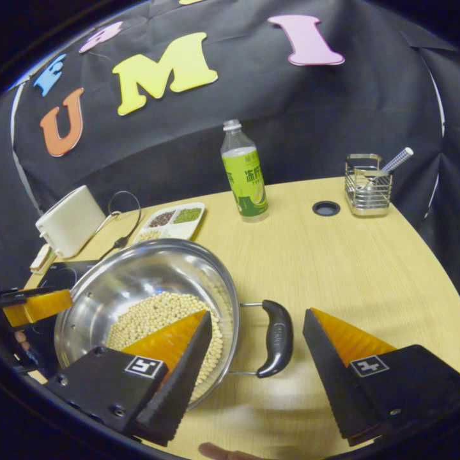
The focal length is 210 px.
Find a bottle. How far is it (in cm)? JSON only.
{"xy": [241, 158], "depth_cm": 31.6}
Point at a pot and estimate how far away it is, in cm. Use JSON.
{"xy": [164, 266], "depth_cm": 26.1}
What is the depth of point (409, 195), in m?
0.610
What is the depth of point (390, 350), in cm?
7.5
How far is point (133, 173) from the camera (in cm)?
61.1
